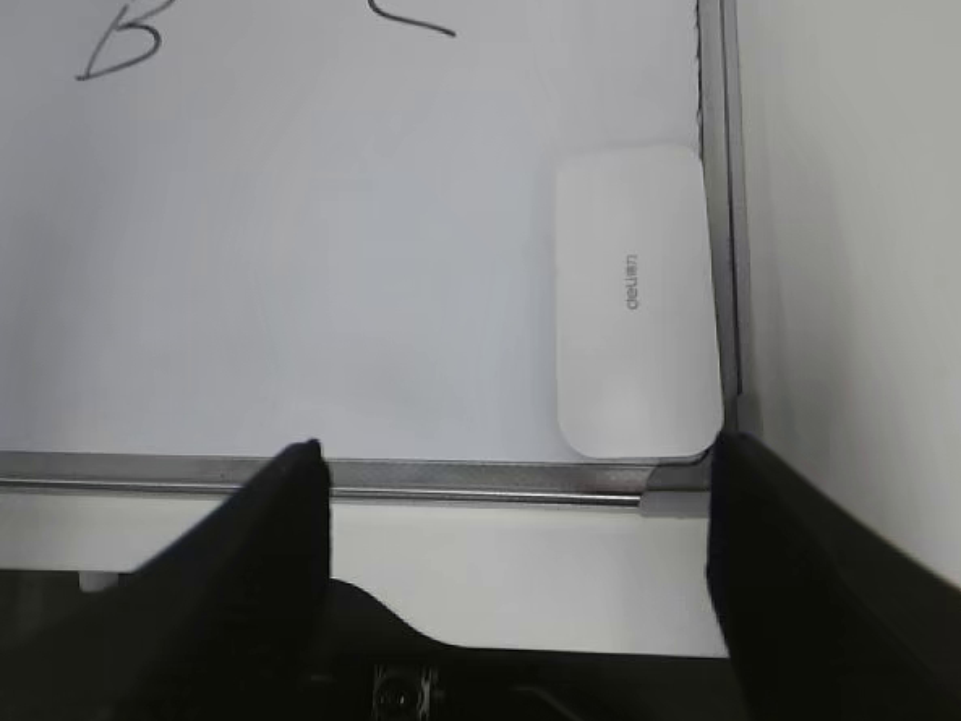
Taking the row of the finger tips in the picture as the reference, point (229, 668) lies below it.
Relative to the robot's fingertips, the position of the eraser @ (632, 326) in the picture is higher.
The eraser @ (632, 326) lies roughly 20.3 centimetres from the fingertips.
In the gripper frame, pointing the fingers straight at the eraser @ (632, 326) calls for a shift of 5.1 centimetres to the right and 5.9 centimetres down.
